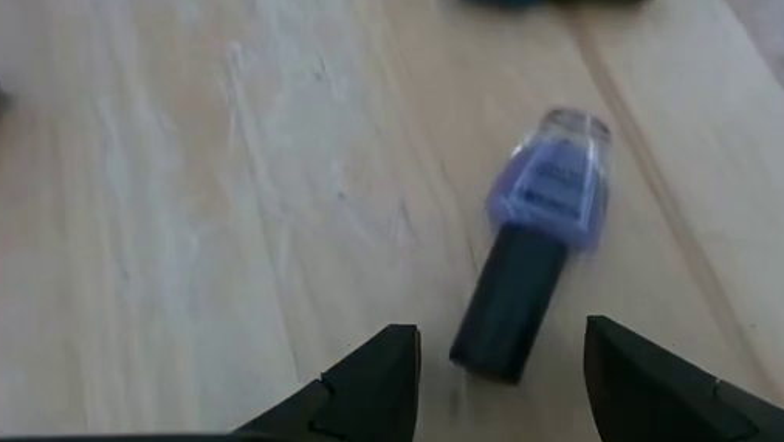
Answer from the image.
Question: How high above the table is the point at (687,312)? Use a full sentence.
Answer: Measured up from the table, the point at (687,312) is at 0.0 centimeters.

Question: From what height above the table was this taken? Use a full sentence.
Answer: The camera is 11.6 centimeters above the table.

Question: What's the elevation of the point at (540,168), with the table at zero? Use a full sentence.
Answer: Measured up from the table, the point at (540,168) is at 1.7 centimeters.

